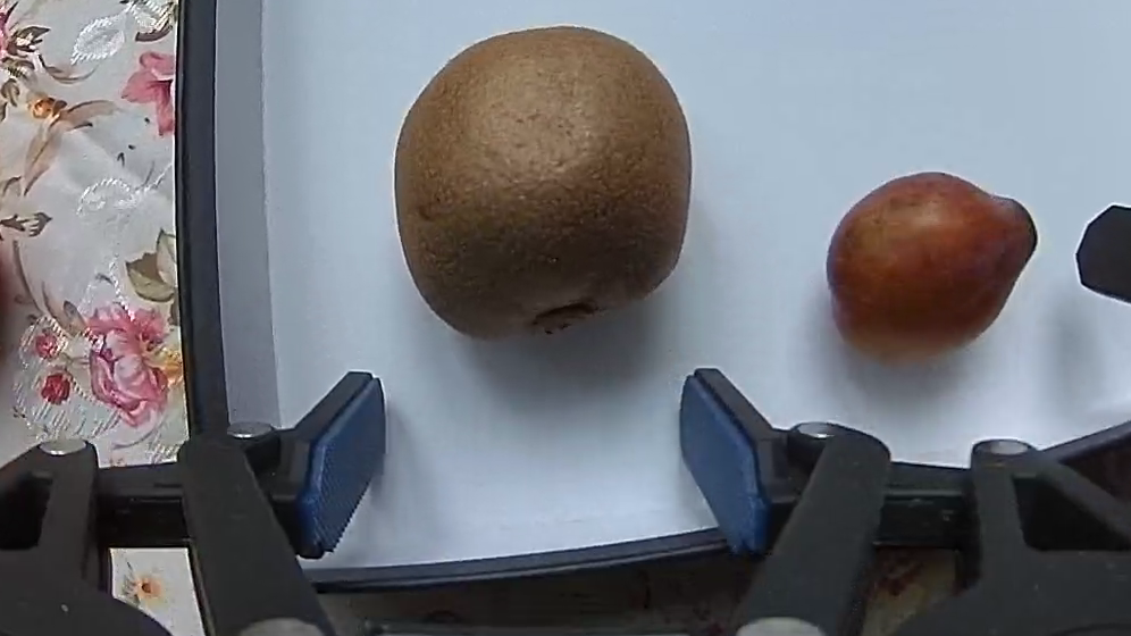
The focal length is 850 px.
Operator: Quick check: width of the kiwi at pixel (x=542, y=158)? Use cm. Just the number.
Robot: 4.7
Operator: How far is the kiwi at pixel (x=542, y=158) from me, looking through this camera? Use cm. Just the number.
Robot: 12.3
